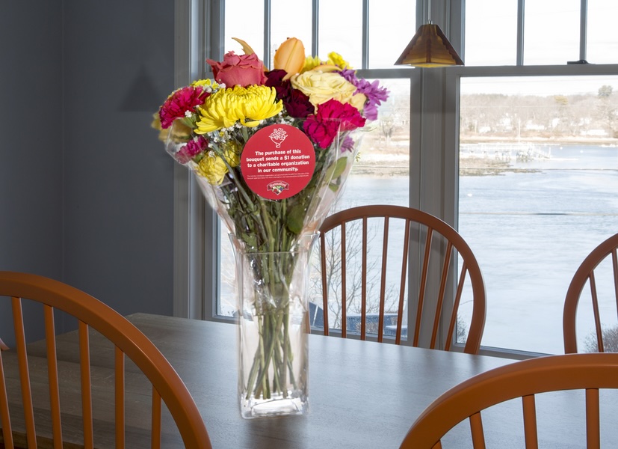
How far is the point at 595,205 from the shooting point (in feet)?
8.07

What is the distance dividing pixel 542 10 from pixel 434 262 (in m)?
0.98

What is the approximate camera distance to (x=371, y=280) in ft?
9.18

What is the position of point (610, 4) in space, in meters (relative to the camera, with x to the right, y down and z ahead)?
(1.04, -0.76, 2.38)

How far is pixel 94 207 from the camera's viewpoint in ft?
10.5

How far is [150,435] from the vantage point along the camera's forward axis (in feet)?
3.45

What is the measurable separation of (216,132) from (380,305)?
85 centimetres

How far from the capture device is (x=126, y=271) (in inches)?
124

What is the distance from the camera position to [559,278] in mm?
2516

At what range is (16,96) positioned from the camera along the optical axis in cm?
299

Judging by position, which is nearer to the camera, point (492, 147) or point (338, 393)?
point (338, 393)

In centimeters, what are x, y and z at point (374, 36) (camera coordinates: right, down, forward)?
(26, -74, 272)

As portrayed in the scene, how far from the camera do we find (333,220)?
190 cm

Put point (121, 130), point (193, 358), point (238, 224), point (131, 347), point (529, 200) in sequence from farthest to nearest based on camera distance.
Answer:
1. point (121, 130)
2. point (529, 200)
3. point (193, 358)
4. point (238, 224)
5. point (131, 347)

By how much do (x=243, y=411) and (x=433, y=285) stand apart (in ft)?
5.25

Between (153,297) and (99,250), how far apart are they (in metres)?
0.36

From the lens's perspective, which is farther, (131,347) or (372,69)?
(372,69)

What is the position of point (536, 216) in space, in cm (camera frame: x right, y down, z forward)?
(84, -3, 254)

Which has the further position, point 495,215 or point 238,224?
point 495,215

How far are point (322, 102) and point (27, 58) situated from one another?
239cm

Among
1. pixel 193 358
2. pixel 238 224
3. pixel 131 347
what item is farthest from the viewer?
pixel 193 358

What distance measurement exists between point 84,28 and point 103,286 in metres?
1.18

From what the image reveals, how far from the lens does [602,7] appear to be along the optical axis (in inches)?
93.9
